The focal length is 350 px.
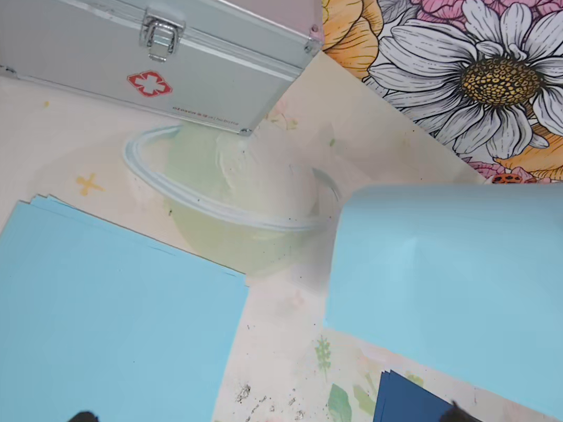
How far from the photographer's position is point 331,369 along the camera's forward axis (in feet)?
1.316

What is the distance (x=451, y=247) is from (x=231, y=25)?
238 mm

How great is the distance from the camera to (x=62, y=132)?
33.4cm

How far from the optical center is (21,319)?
0.278 meters

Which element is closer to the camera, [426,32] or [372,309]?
[372,309]

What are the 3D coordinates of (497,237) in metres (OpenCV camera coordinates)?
(0.169, 0.020, 0.278)

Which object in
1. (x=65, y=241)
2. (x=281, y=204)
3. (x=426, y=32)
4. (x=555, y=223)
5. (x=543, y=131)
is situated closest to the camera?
(x=555, y=223)

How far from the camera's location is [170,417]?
0.308m

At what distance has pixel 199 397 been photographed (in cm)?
32.4

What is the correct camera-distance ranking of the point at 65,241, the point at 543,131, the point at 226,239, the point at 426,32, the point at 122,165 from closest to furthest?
the point at 65,241 < the point at 122,165 < the point at 226,239 < the point at 426,32 < the point at 543,131

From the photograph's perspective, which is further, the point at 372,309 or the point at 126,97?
the point at 126,97

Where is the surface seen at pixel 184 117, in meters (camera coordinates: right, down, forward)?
(-0.107, -0.095, 0.393)

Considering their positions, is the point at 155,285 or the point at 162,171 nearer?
the point at 155,285

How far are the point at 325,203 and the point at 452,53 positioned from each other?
0.869 feet

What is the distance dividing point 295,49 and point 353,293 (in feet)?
0.669

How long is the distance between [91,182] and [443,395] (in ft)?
1.637

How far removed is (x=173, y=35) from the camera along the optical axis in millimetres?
279

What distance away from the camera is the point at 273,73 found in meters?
0.332

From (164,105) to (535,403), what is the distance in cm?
41.1

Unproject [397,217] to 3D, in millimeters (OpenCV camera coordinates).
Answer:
(99, 6, 305)

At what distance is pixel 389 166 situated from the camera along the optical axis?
1.800 ft

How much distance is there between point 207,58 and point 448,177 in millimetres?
468

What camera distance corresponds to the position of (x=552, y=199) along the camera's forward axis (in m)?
0.291
